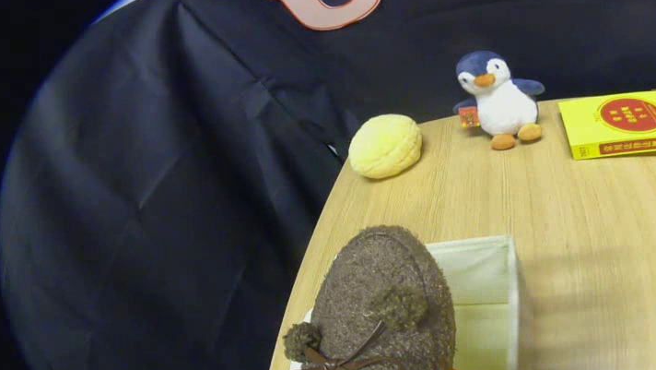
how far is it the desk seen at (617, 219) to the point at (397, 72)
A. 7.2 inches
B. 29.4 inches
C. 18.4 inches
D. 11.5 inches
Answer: B
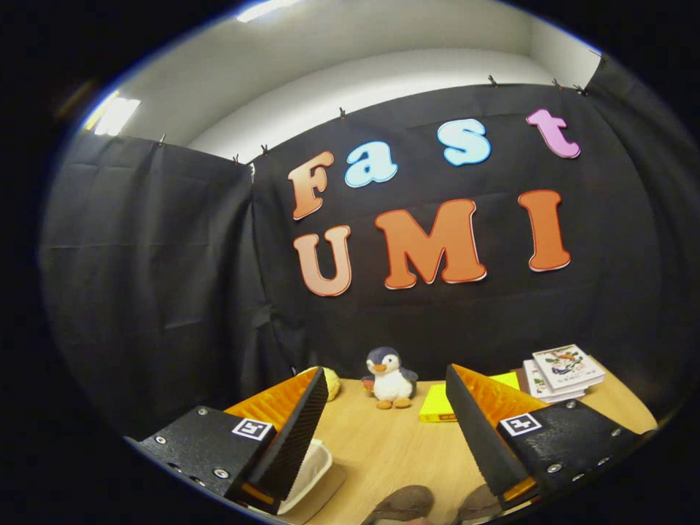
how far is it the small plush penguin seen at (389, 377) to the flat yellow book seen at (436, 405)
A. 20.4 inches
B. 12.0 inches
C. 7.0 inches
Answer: C
